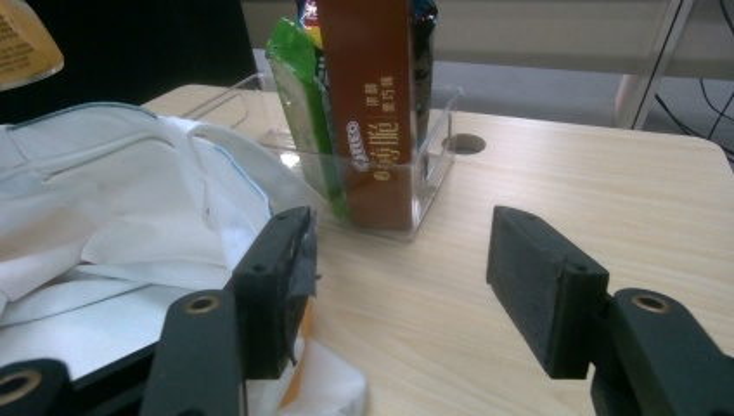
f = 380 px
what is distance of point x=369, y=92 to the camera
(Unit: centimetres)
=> It's roughly 25 cm from the lens.
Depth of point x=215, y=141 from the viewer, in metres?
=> The depth is 0.20 m.
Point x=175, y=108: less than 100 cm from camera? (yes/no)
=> yes
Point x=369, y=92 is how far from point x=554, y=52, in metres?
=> They're about 1.37 m apart.
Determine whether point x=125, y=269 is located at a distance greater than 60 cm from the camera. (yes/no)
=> no
